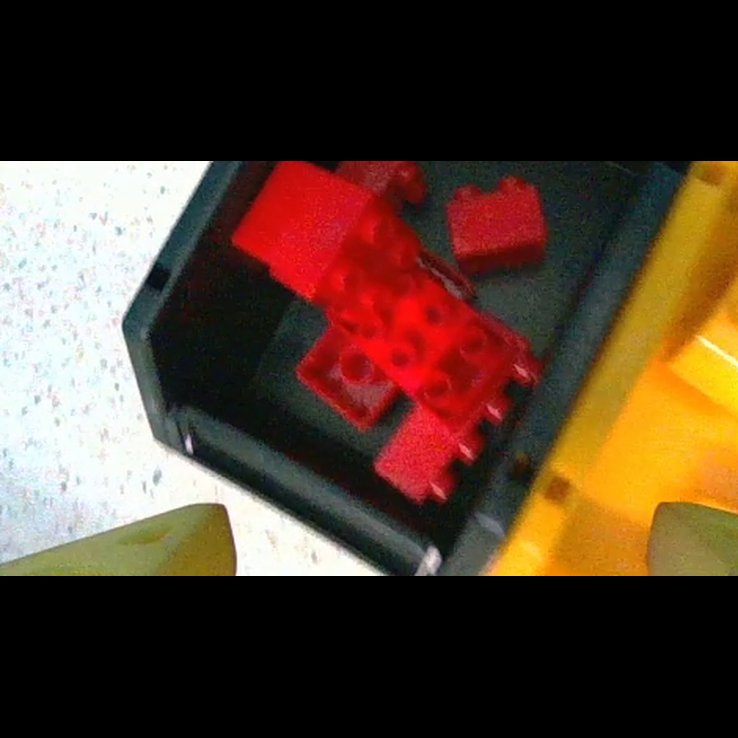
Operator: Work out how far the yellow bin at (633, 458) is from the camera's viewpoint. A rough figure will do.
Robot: 9 inches
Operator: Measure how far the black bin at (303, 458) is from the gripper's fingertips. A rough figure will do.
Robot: 5 inches
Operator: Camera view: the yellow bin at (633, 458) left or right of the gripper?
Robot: right
